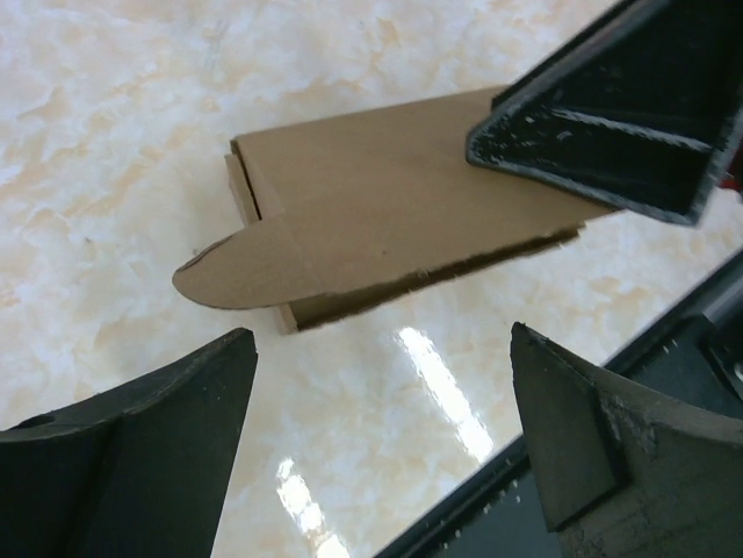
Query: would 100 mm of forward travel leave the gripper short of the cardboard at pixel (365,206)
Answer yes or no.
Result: no
